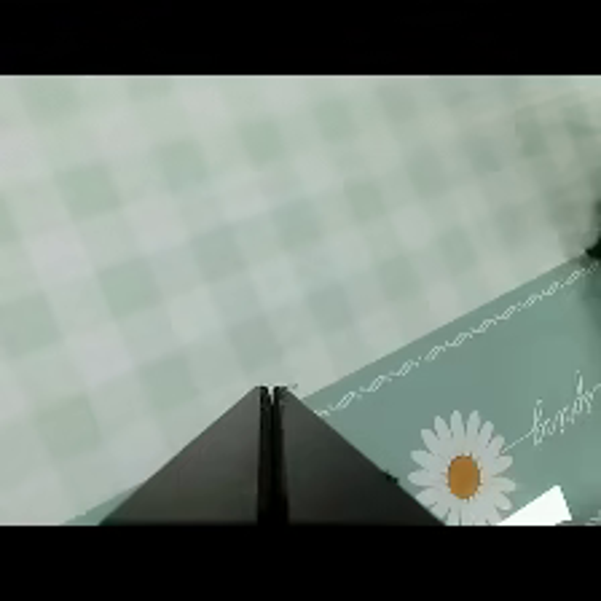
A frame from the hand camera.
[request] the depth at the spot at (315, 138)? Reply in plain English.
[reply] The spot at (315, 138) is at a depth of 57.4 centimeters.
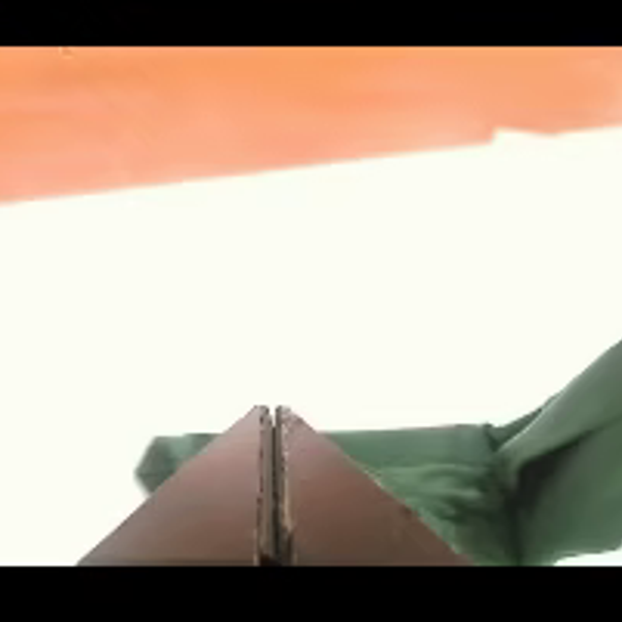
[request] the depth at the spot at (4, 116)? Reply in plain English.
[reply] The spot at (4, 116) is at a depth of 60.8 centimeters.
